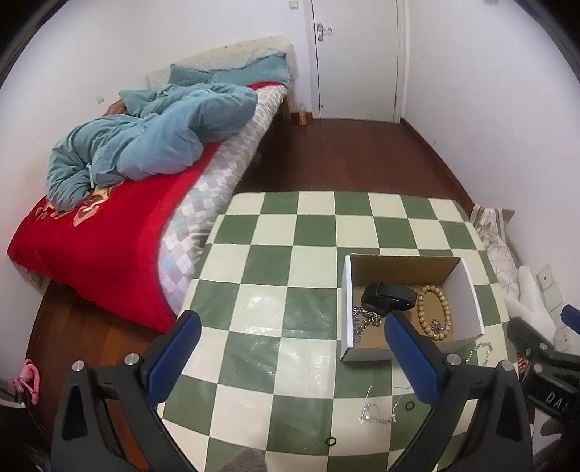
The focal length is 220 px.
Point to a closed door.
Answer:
[358, 54]

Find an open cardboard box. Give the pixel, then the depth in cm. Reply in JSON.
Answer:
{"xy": [471, 291], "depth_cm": 21.9}

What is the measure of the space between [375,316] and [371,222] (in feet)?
0.629

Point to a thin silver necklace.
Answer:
[372,417]

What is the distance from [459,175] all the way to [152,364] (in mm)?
1599

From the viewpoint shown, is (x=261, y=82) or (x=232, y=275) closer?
(x=232, y=275)

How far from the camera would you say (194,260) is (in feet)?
1.324

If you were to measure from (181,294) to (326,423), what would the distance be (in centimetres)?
34.9

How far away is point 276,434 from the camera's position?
7.80 inches

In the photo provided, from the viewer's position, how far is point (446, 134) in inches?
45.11

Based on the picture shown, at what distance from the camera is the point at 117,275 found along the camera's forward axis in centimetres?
40.3

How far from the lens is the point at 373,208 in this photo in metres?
0.433

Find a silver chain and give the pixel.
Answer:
[362, 319]

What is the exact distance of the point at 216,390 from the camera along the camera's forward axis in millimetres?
238

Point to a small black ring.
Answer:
(410, 406)

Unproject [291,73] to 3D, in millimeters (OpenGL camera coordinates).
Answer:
(-6, 1632, -1636)

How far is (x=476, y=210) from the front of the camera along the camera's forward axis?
608mm

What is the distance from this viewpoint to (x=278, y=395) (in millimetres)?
233

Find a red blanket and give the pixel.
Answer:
(91, 235)

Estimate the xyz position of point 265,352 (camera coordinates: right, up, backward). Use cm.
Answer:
(-3.6, -14.1, -27.3)

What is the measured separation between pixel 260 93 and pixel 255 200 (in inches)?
46.47

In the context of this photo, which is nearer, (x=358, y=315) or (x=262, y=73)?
(x=358, y=315)
